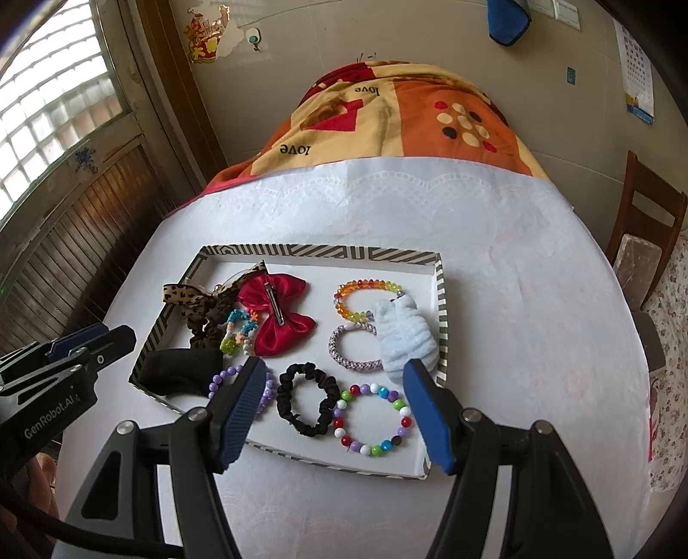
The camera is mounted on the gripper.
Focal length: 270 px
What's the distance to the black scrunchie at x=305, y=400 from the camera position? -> 23.2cm
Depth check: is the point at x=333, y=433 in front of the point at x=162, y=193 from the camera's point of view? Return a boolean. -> true
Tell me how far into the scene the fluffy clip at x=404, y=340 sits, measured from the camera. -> 20.8cm
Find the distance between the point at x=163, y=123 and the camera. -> 49.0cm
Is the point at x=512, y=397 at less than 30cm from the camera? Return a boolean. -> true
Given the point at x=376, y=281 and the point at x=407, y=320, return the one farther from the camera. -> the point at x=376, y=281
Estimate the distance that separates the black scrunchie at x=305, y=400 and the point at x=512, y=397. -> 20.0cm
